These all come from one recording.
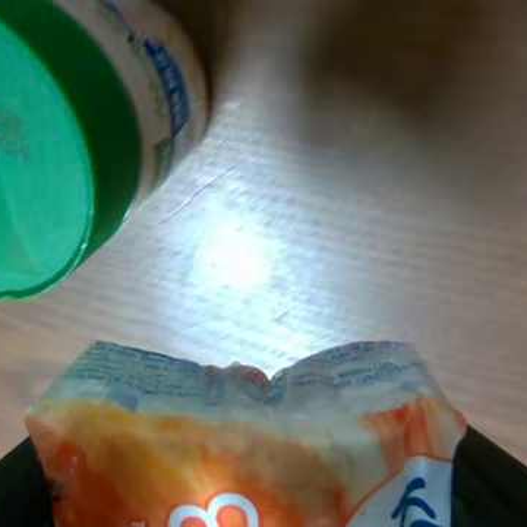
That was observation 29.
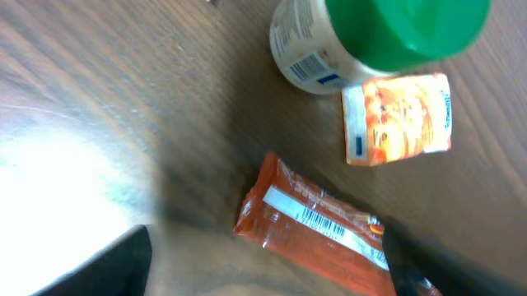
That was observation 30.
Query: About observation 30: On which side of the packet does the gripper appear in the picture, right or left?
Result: Left
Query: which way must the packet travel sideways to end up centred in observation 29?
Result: Right
